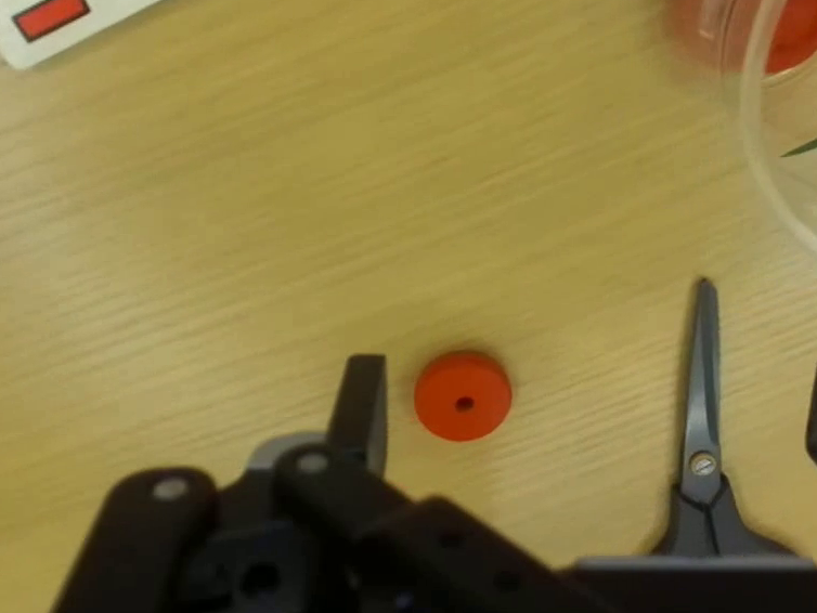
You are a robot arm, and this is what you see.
the orange disc at (465,385) width across (cm) ... 4
